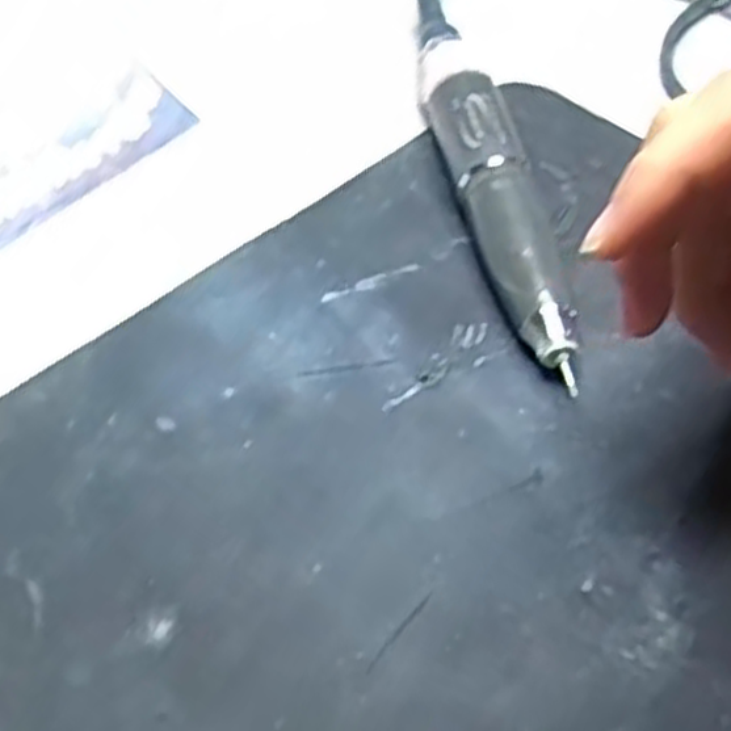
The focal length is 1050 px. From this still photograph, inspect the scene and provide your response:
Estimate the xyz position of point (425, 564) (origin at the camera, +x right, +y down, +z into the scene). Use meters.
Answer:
(0.017, 0.054, 0.288)

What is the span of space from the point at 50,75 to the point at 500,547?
25.3cm

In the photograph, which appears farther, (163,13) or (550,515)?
(163,13)

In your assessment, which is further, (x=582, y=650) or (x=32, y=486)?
(x=32, y=486)

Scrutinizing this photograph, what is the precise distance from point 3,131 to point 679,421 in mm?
262

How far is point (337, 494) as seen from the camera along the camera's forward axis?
0.994 feet

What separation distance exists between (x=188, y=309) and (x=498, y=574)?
13.6 centimetres

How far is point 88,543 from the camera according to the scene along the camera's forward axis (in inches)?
11.76

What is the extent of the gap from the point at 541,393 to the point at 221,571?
11.0 cm

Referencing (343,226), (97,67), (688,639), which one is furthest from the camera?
(97,67)

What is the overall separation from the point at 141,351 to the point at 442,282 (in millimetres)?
101

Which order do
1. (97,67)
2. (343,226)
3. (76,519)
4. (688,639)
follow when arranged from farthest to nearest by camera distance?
(97,67) → (343,226) → (76,519) → (688,639)

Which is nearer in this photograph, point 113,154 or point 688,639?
point 688,639

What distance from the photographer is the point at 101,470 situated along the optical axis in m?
0.31

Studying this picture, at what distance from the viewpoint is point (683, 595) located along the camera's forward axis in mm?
280

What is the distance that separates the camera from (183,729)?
265 millimetres

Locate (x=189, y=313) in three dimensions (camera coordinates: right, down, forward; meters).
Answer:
(-0.057, -0.017, 0.348)

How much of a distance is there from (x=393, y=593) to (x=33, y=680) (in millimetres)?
93

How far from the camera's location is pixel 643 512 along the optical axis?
0.971 ft

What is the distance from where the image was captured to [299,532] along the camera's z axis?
0.972 feet

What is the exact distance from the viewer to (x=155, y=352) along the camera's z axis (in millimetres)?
338

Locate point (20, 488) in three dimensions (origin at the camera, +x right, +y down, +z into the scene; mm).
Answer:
(-98, 35, 311)

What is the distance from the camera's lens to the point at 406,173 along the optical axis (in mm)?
388
